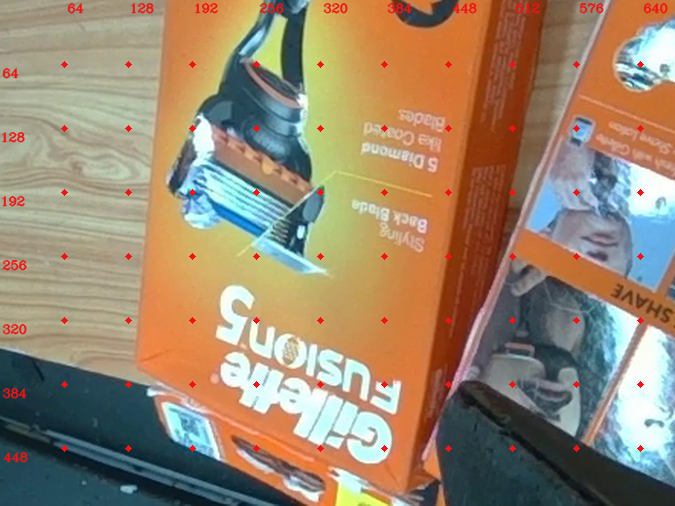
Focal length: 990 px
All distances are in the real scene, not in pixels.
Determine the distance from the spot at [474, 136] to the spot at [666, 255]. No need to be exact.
49 mm
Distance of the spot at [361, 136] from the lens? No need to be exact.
242 mm
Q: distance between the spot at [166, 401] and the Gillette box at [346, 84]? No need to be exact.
121 mm
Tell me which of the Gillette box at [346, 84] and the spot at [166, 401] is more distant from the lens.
the spot at [166, 401]
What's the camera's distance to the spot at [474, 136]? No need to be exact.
227 mm
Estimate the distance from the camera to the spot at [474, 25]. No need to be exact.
221 mm
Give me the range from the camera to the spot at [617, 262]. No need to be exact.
208 mm
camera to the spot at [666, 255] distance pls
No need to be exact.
202 mm
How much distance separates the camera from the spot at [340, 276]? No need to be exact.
251 mm
